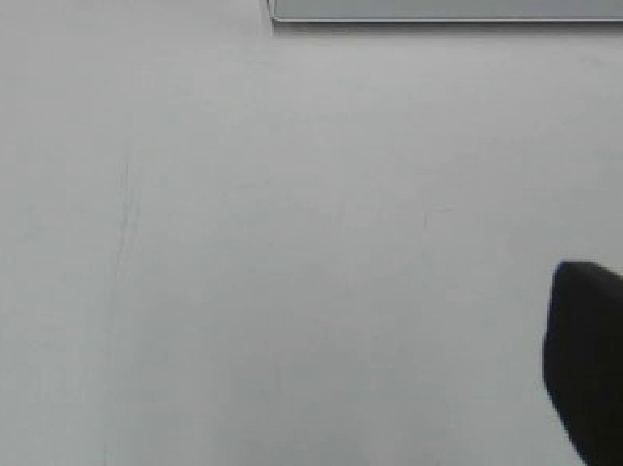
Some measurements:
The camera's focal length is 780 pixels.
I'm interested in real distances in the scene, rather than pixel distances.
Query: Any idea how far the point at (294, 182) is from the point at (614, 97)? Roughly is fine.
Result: 215mm.
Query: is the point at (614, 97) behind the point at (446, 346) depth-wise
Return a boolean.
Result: True
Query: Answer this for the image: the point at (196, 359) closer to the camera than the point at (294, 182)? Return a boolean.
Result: True
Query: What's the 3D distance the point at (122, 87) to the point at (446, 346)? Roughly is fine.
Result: 249mm.
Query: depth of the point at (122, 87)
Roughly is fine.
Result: 480mm.
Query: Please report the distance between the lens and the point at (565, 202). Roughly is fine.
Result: 456mm.
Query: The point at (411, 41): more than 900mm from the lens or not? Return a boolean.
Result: False
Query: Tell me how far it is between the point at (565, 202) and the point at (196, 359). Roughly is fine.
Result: 224mm.
